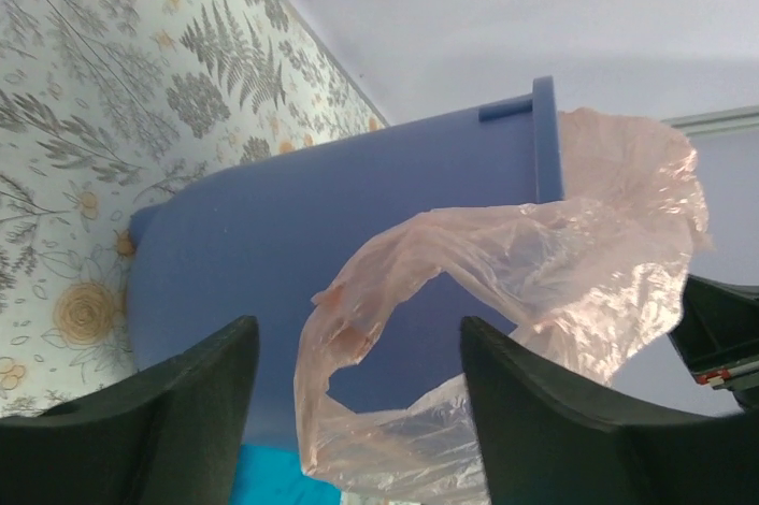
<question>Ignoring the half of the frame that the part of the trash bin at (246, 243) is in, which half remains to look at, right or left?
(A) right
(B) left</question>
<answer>(A)</answer>
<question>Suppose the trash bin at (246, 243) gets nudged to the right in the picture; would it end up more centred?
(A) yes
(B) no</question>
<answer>(A)</answer>
